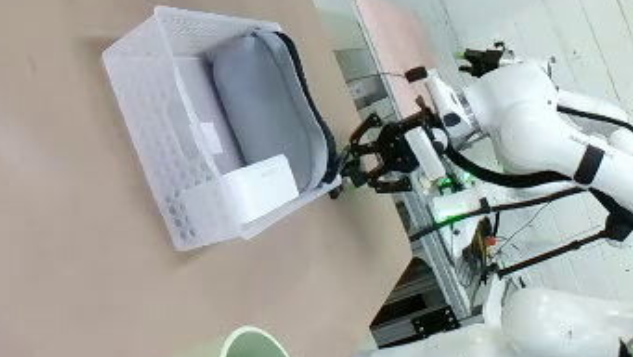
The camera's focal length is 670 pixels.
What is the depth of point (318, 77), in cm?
110.2
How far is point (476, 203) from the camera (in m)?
2.221
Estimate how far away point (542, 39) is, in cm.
322.7
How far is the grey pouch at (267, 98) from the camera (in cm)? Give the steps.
True span ≈ 18.6 cm
Edge pixels: (241, 35), (305, 190)
Span in the image = √((305 - 241)² + (190 - 35)²) = 168 px
Depth = focal length × true span / span in the image = 670 × 18.6 / 168 = 74.2 cm
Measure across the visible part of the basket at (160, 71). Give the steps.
True span ≈ 21.6 cm
Edge pixels: (180, 10), (259, 230)
Span in the image = √((259 - 180)² + (230 - 10)²) = 234 px
